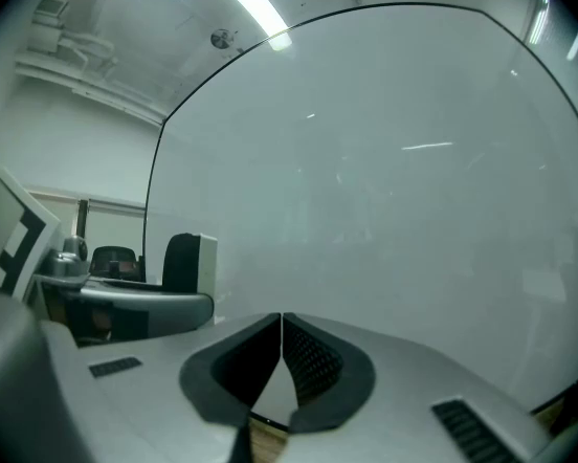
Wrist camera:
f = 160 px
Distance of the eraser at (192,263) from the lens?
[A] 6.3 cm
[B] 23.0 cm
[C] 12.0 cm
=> [C]
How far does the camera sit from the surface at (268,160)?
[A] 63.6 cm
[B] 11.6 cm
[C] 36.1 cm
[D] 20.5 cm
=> [D]
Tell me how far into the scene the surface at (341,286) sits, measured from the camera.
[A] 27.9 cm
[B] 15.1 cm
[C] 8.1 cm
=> [B]
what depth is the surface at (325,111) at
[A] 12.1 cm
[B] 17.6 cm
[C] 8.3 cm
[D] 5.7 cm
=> [B]
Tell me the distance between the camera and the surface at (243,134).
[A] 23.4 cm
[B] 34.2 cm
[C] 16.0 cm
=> [A]
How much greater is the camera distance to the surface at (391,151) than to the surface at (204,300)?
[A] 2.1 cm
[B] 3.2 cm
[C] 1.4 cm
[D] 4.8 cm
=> [B]
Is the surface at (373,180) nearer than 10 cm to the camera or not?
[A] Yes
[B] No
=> [B]
